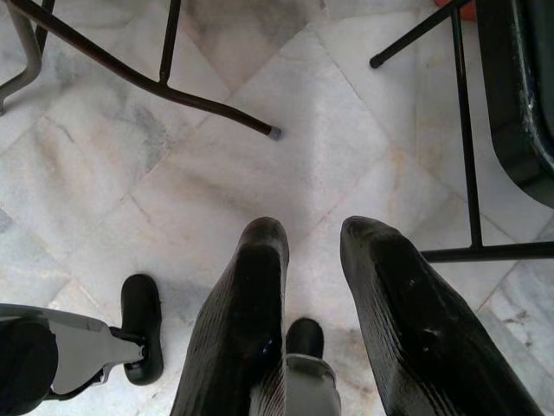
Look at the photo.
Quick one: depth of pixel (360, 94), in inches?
29.5 in
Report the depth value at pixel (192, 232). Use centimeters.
70.3 cm
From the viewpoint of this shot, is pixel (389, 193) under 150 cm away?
yes
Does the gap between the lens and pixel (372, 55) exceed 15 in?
yes
